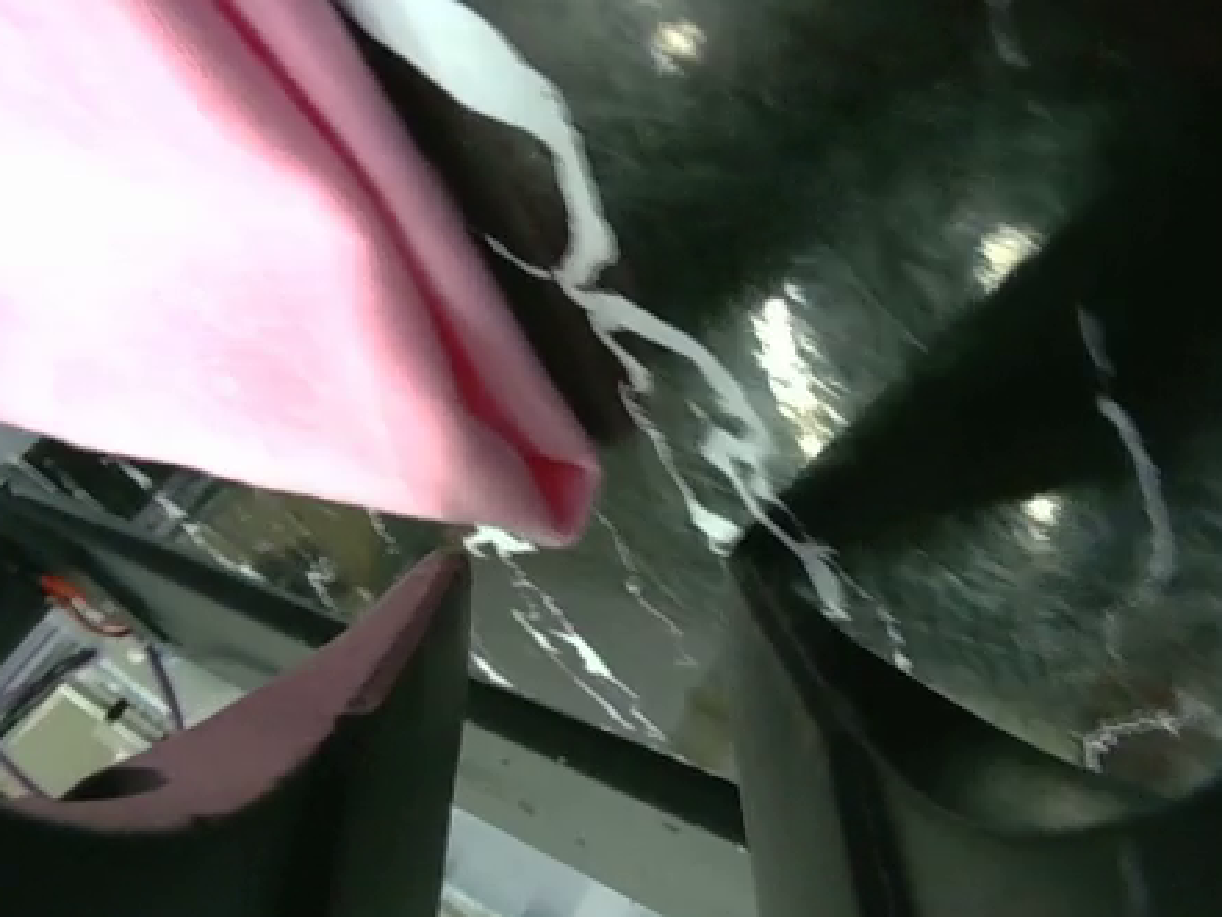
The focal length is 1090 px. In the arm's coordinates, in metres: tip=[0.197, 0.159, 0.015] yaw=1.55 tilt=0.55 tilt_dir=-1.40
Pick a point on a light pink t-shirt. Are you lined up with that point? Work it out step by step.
Light pink t-shirt: pixel (45, 120)
Going straight down, the gripper lands at: (634, 514)
Offset right in the image: about -0.072 m
Offset up in the image: about 0.051 m
Image right, in the arm's axes = (cos(yaw), sin(yaw)) = (cos(1.55), sin(1.55)) = (0.021, 1.000)
Image up, in the arm's axes = (-sin(yaw), cos(yaw)) = (-1.000, 0.021)
Move = offset right * image right + offset up * image up = -0.072 * (0.021, 1.000) + 0.051 * (-1.000, 0.021) = (-0.053, -0.071) m
Goal = tip + move = (0.197, 0.159) + (-0.053, -0.071) = (0.144, 0.088) m
Length of the move = sqrt((-0.053)^2 + (-0.071)^2) = 0.089 m
Lined up (within 0.02 m)? 0.089 >= 0.02, so no
